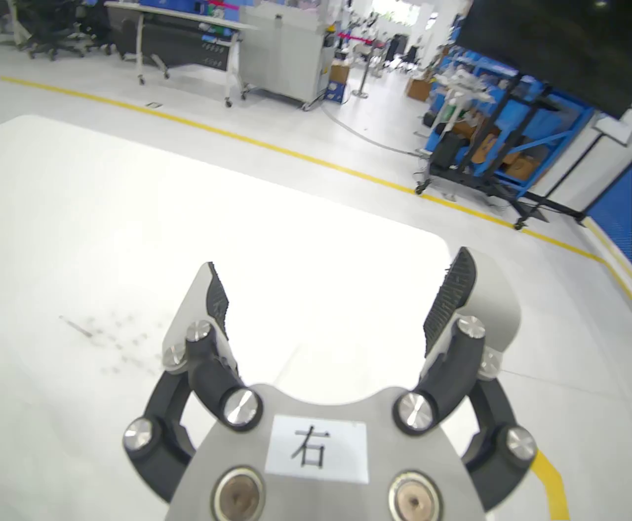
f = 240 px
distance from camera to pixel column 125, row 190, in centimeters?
About 37.7cm.
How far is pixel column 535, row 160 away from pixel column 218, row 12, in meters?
About 3.515m.
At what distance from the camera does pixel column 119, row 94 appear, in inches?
About 86.7in.
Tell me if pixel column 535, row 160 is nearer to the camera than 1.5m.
Nope.
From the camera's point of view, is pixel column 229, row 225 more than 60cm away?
Nope.
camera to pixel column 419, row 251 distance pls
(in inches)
About 16.4in.
